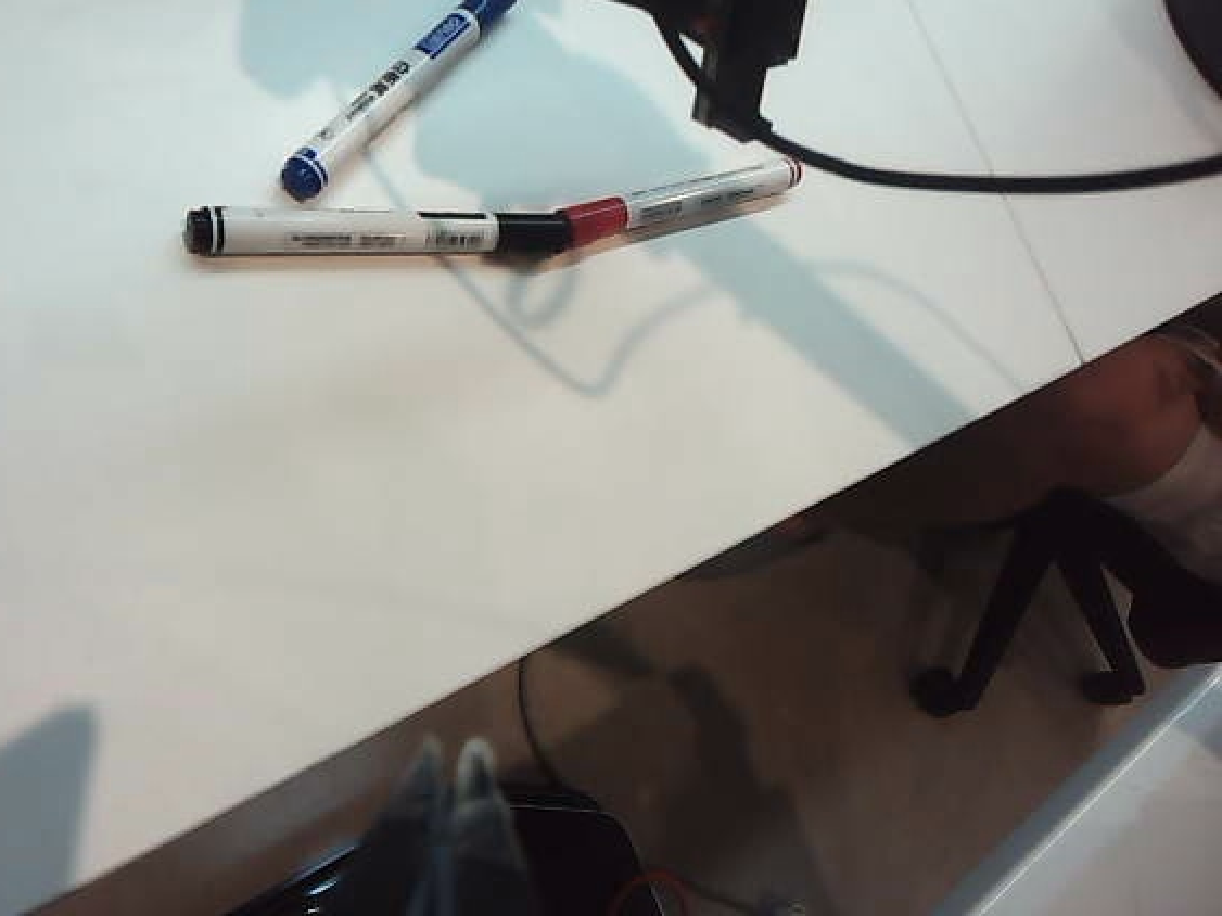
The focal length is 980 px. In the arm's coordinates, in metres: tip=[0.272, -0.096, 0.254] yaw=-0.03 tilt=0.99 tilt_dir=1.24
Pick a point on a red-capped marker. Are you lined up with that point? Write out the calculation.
Red-capped marker: pixel (691, 200)
Going straight down, the gripper lands at: (177, 815)
Gap right in the image ≈ 0.171 m
Gap up in the image ≈ 0.253 m
Image right, in the arm's axes = (cos(yaw), sin(yaw)) = (cos(-0.03), sin(-0.03)) = (1.000, -0.030)
Image up, in the arm's axes = (-sin(yaw), cos(yaw)) = (0.030, 1.000)
Move = gap right * image right + gap up * image up = 0.171 * (1.000, -0.030) + 0.253 * (0.030, 1.000) = (0.179, 0.248) m
Goal = tip + move = (0.272, -0.096) + (0.179, 0.248) = (0.451, 0.152) m
Length of the move = sqrt(0.179^2 + 0.248^2) = 0.306 m
Lined up (within 0.02 m)? 0.306 >= 0.02, so no
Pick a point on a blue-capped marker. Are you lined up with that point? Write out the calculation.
Blue-capped marker: pixel (402, 81)
Going straight down, the gripper lands at: (177, 815)
Gap right in the image ≈ 0.036 m
Gap up in the image ≈ 0.259 m
Image right, in the arm's axes = (cos(yaw), sin(yaw)) = (cos(-0.03), sin(-0.03)) = (1.000, -0.030)
Image up, in the arm's axes = (-sin(yaw), cos(yaw)) = (0.030, 1.000)
Move = gap right * image right + gap up * image up = 0.036 * (1.000, -0.030) + 0.259 * (0.030, 1.000) = (0.044, 0.258) m
Goal = tip + move = (0.272, -0.096) + (0.044, 0.258) = (0.316, 0.162) m
Length of the move = sqrt(0.044^2 + 0.258^2) = 0.262 m
Lined up (within 0.02 m)? 0.262 >= 0.02, so no
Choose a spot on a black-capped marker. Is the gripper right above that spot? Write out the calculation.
Black-capped marker: pixel (357, 233)
Going straight down, the gripper lands at: (177, 815)
Gap right in the image ≈ 0.026 m
Gap up in the image ≈ 0.192 m
Image right, in the arm's axes = (cos(yaw), sin(yaw)) = (cos(-0.03), sin(-0.03)) = (1.000, -0.030)
Image up, in the arm's axes = (-sin(yaw), cos(yaw)) = (0.030, 1.000)
Move = gap right * image right + gap up * image up = 0.026 * (1.000, -0.030) + 0.192 * (0.030, 1.000) = (0.032, 0.191) m
Goal = tip + move = (0.272, -0.096) + (0.032, 0.191) = (0.304, 0.095) m
Length of the move = sqrt(0.032^2 + 0.191^2) = 0.194 m
Lined up (within 0.02 m)? 0.194 >= 0.02, so no
